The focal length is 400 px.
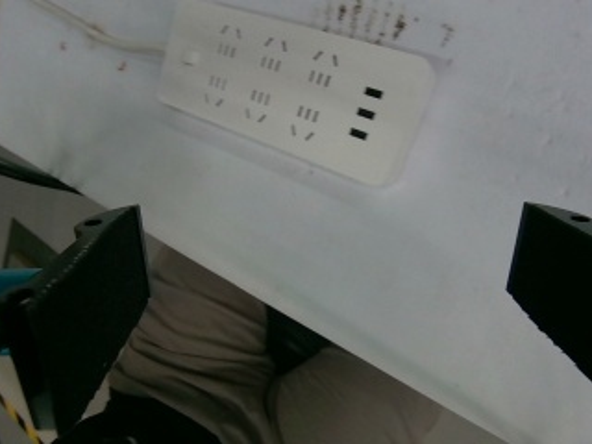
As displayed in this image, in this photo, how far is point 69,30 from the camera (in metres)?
0.425

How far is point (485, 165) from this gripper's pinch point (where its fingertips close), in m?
0.199

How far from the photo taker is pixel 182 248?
0.386 m

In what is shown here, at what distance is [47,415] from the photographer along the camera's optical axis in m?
0.065

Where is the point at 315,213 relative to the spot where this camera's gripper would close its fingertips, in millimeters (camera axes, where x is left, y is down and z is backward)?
(-9, -13, -210)

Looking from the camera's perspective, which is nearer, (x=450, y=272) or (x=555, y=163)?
(x=555, y=163)

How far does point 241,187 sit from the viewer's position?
13.80 inches

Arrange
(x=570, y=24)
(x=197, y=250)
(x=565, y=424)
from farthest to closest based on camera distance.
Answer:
(x=197, y=250) > (x=565, y=424) > (x=570, y=24)

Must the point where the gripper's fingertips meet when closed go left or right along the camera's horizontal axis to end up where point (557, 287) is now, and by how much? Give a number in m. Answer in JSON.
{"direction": "right", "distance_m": 0.050}

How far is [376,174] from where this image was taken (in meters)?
0.269

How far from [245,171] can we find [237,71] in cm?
8.2

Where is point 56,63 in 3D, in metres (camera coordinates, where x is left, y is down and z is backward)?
(0.267, -0.176, -0.440)

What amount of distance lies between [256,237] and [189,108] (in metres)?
0.122

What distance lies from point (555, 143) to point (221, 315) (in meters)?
0.417

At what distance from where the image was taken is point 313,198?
32.2cm

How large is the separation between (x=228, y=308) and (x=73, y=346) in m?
0.472

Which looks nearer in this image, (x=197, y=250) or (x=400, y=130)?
(x=400, y=130)

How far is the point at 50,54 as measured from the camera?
442mm

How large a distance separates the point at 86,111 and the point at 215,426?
15.33 inches

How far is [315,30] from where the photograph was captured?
0.277 metres

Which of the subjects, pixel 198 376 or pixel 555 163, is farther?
pixel 198 376

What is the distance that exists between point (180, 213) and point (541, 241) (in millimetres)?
335

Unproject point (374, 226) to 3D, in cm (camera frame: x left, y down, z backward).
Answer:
(-5.9, 0.3, -30.3)

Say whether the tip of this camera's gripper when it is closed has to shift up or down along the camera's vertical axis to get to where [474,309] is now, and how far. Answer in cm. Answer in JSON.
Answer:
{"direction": "down", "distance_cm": 5.4}

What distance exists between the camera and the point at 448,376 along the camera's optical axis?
0.951 ft

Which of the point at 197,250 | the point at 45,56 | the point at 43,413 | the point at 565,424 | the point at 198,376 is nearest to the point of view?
the point at 43,413

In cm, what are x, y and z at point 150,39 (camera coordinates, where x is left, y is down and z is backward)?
(13.8, -17.3, -37.7)
